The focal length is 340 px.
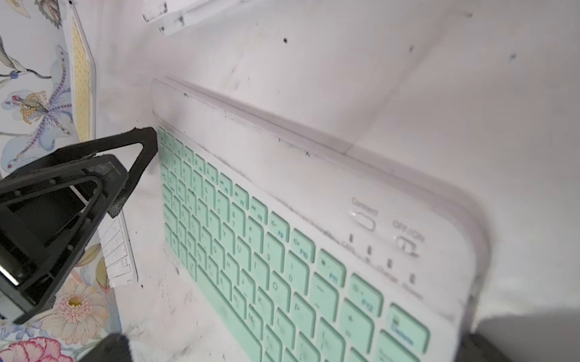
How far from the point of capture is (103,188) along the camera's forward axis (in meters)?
0.176

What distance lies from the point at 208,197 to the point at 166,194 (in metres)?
0.086

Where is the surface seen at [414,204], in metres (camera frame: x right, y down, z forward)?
(0.037, 0.006, 0.101)

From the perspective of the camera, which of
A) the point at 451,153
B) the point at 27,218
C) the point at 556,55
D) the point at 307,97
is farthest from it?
the point at 27,218

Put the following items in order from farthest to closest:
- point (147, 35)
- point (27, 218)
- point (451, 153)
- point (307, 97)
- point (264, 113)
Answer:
point (147, 35)
point (27, 218)
point (264, 113)
point (307, 97)
point (451, 153)

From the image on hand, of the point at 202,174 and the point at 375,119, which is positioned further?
the point at 202,174

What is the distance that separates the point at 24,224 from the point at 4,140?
0.592 meters

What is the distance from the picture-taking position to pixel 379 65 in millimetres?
100

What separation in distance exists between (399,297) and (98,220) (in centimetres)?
14.9

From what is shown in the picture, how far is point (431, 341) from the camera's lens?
106mm

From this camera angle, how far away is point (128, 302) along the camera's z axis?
0.546 meters

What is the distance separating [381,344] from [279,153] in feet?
0.262

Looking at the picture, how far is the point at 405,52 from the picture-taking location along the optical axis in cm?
9.3

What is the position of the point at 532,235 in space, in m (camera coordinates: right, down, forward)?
(0.057, 0.012, 0.079)

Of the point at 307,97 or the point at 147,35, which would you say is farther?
the point at 147,35

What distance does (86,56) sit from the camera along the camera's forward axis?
1.469 ft

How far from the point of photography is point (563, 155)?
7.1 cm

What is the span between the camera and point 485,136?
3.23 inches

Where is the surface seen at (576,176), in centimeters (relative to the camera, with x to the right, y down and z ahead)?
(6.0, -0.1, 7.0)

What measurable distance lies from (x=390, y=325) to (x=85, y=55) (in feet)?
1.646

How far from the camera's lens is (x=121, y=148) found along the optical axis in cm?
28.4

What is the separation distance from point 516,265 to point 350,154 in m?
0.056

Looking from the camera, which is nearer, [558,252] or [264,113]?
[558,252]
